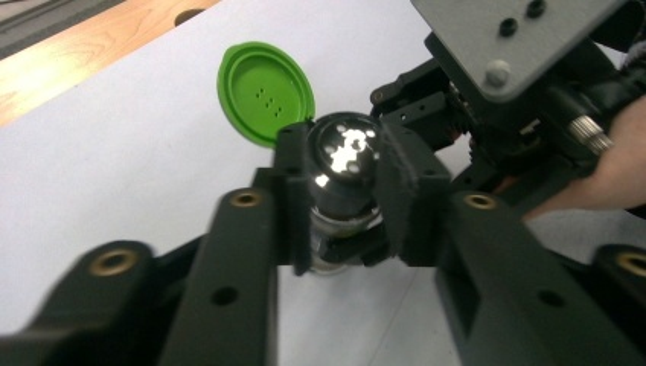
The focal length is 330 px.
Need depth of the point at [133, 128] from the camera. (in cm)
25.0
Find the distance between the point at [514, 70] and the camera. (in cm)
8.5
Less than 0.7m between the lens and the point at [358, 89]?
Yep.
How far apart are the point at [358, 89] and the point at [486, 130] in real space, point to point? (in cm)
18.0
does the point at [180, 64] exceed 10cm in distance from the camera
Yep.
